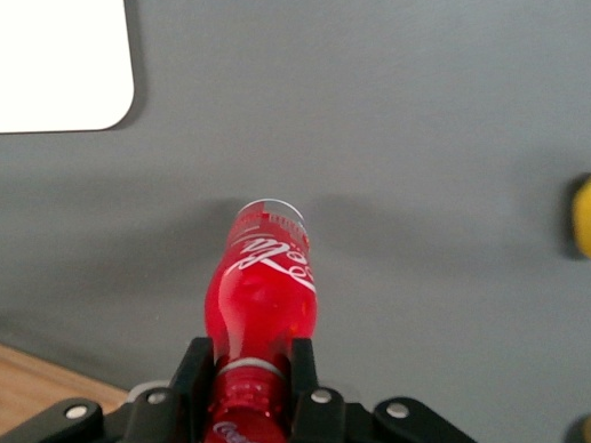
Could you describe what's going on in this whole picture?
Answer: A black gripper at the bottom is around a red Coca-Cola bottle, seen against a plain grey surface. Part of a white object with a rounded corner shows at the top left, and something yellow peeks in at the right edge. A bit of wood-like surface is visible in the lower left corner.
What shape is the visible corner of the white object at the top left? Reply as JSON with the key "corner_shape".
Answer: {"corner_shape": "rounded"}
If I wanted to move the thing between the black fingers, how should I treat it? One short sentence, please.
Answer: Grip it firmly but gently so it doesn't slip or get squashed.
Estimate the camera's range to the spot at pixel (527, 30). (Unit: mm)
Answer: Approximately 351 millimeters.
